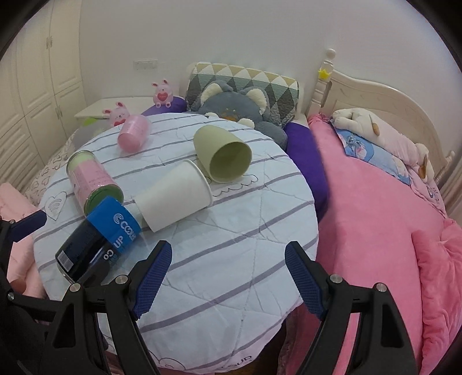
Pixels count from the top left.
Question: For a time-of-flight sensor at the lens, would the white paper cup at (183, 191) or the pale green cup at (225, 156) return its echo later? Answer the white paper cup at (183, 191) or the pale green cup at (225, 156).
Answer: the pale green cup

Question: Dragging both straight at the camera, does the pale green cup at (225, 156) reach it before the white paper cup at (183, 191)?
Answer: no

